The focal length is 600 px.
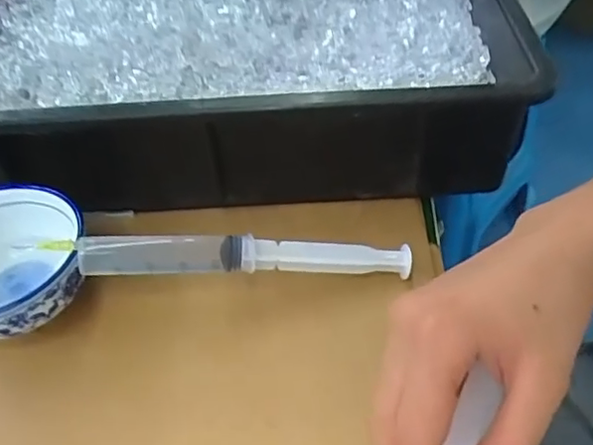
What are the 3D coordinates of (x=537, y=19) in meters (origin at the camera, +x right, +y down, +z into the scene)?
(0.354, -0.296, 0.888)

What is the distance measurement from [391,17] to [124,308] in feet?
1.06

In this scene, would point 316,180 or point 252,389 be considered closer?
point 252,389

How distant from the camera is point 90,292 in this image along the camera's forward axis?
14.40 inches

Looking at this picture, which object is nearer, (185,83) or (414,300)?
(414,300)

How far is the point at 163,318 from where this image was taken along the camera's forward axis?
35.3cm

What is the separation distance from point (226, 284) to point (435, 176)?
15.3 cm

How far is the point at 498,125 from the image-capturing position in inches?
14.24

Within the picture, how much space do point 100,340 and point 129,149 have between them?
119 millimetres

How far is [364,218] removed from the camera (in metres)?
0.42

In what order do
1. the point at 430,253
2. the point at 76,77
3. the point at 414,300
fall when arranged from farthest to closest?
the point at 76,77
the point at 430,253
the point at 414,300

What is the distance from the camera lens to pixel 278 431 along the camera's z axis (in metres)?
0.31

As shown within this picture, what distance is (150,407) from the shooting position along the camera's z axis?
32.4cm

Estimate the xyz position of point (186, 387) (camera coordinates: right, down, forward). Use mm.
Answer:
(-61, 92, 330)

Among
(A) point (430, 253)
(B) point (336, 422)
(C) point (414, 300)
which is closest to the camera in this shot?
(C) point (414, 300)

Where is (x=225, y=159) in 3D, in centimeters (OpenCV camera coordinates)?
(-4.5, -4.0, 39.1)

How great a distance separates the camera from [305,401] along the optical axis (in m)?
0.32

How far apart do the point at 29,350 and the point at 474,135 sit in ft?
0.97

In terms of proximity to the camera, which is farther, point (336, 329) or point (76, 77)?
point (76, 77)

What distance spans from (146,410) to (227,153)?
6.43 inches

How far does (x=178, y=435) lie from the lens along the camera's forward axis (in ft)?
1.03

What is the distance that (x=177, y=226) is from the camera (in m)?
0.43

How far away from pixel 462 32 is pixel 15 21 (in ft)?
1.16
